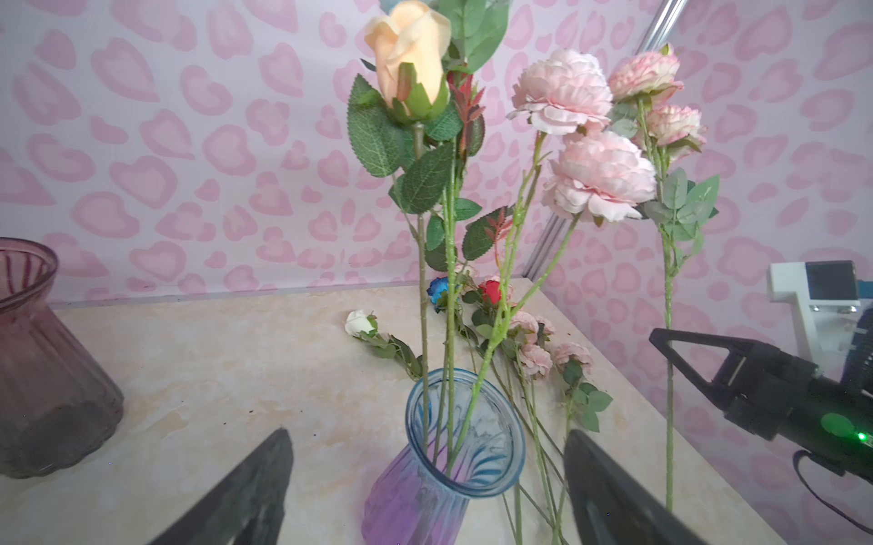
**If I'm looking into the lens and want the flower @ (x=562, y=89) moved next to the vase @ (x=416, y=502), do I move it to my right or left?
(1) left
(2) right**
2

**Would a robot that believes the vase is further right than the flower @ (x=562, y=89) in this view be mistaken?
(1) yes
(2) no**
1

